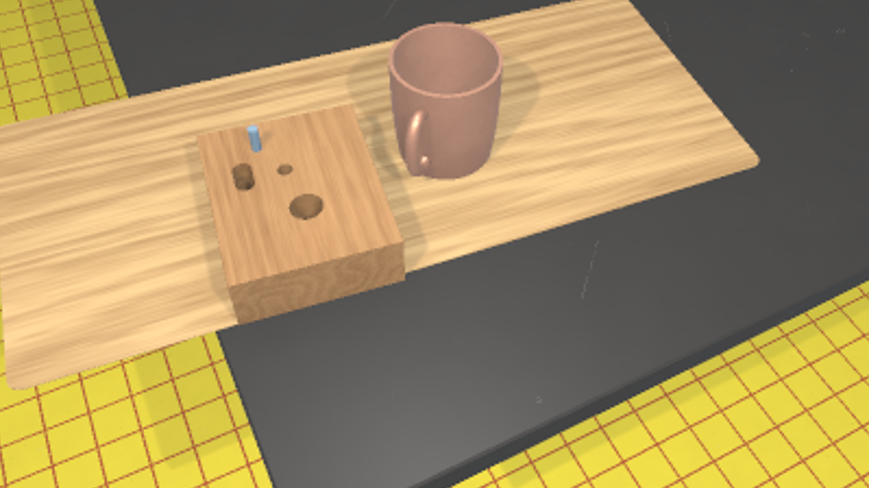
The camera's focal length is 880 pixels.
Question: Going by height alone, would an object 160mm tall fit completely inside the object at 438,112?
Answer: no

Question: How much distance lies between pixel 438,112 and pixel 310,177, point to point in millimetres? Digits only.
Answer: 109

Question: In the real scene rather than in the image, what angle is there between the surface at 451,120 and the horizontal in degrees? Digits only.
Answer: 89

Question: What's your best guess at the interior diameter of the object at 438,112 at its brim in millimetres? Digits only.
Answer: 83

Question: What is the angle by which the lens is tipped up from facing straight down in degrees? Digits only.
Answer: 38

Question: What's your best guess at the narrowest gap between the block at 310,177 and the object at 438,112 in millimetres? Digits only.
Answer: 24

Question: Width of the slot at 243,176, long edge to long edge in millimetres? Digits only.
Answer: 14

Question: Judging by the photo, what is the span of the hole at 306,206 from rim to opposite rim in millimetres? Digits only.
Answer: 25

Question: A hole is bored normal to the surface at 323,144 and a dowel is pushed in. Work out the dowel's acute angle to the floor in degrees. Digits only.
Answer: 90

